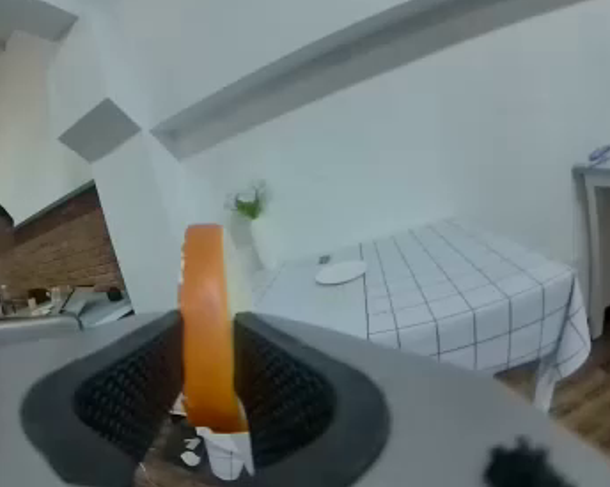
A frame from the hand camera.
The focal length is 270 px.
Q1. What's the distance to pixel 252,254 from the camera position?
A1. Roughly 113.9 cm.

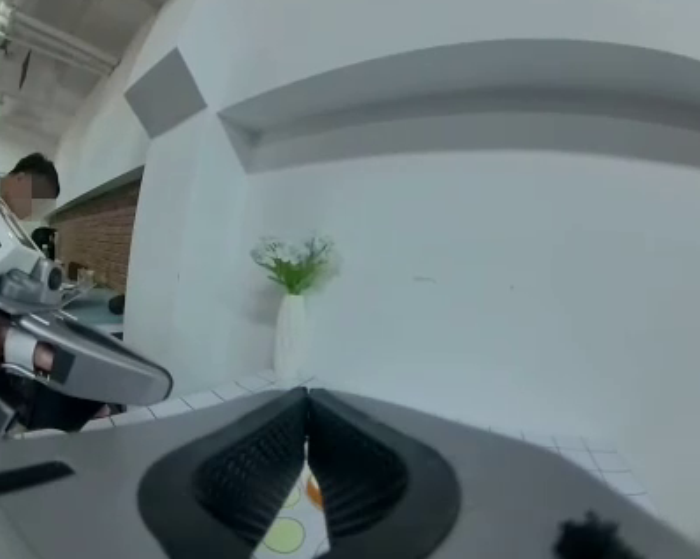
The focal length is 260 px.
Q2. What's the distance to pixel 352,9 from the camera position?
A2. Roughly 45.2 cm.

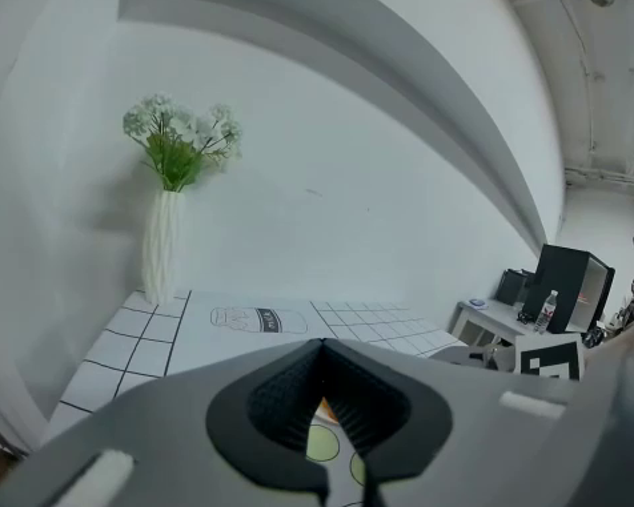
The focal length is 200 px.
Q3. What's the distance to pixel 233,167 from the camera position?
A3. Roughly 37.5 cm.

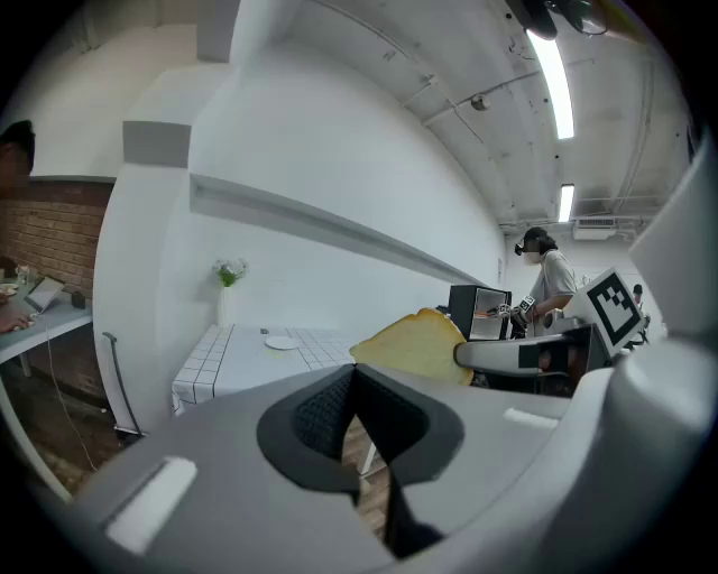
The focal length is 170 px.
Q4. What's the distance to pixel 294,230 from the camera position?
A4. Roughly 94.0 cm.

